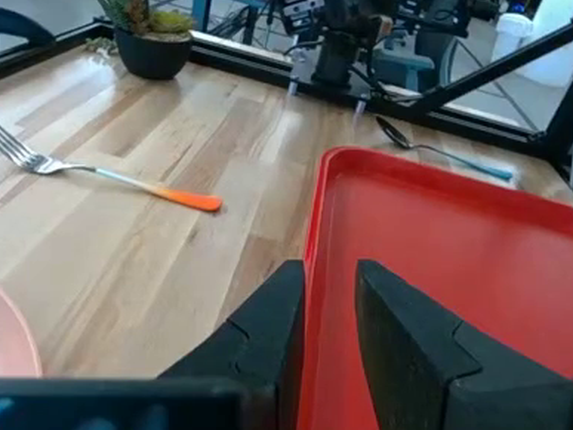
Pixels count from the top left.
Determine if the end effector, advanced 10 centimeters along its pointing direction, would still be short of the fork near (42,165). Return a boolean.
True

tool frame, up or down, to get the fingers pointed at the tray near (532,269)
Down

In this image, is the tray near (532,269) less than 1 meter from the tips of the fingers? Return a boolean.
True

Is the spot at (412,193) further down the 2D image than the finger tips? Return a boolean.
False

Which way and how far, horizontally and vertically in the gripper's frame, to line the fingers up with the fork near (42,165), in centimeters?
Left by 22.5 centimeters, down by 5.6 centimeters

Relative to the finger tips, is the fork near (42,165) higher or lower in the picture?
Higher

